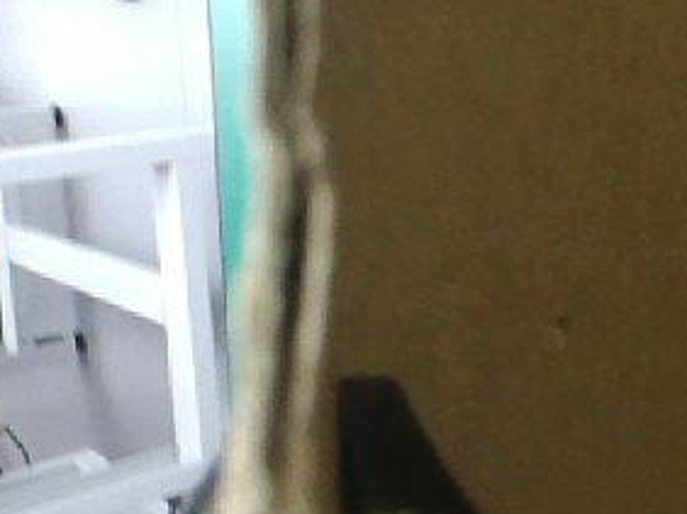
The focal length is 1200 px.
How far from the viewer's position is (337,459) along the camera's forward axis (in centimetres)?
10.1

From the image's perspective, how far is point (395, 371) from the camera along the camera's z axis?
122 mm

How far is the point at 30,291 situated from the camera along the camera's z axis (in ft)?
10.115

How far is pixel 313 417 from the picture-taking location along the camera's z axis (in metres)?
0.106

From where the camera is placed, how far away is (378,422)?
0.346ft
